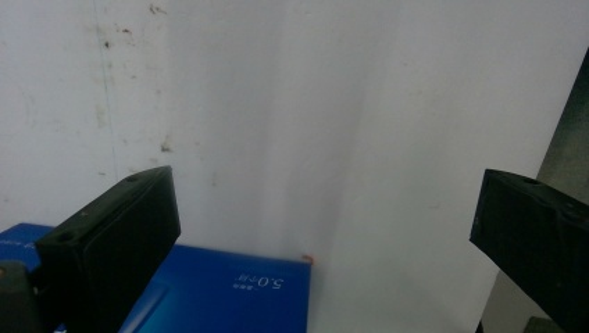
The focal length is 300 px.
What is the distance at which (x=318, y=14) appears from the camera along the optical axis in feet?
0.58

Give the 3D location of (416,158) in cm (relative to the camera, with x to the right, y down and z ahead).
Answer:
(8.2, -0.5, 20.1)

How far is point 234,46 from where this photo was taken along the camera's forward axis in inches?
7.34

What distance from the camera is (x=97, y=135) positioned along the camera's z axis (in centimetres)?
21.4

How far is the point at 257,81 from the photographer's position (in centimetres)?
19.2

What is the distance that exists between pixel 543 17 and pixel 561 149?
196 millimetres

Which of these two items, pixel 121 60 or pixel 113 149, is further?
pixel 113 149

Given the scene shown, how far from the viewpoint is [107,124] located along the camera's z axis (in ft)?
0.69

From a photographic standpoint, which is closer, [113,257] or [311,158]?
[113,257]

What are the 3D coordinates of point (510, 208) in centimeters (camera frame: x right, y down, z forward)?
(5.6, 1.1, 7.6)

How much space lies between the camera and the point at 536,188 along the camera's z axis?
7.4 cm

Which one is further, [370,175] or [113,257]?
[370,175]

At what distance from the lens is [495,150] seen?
195 millimetres

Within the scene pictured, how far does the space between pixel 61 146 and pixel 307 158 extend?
0.595 feet

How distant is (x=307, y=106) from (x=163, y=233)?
13.2 cm

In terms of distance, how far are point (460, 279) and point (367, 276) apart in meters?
0.07

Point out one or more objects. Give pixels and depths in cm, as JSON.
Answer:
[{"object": "blue box", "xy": [222, 292], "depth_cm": 19.6}]

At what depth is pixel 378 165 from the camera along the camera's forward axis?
20.4 centimetres
